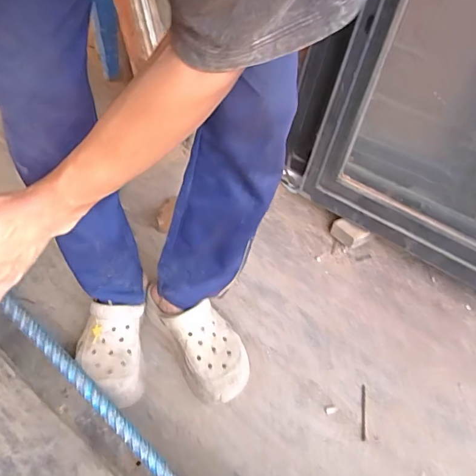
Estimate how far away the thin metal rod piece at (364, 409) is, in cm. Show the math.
Edge pixels: (363, 384), (363, 441)
True span ≈ 9.8 cm
Apparent span = 441 - 384 = 57 px
Focal length ≈ 420 px
Depth = focal length × true span / apparent span = 420 × 9.8 / 57 = 72.2 cm
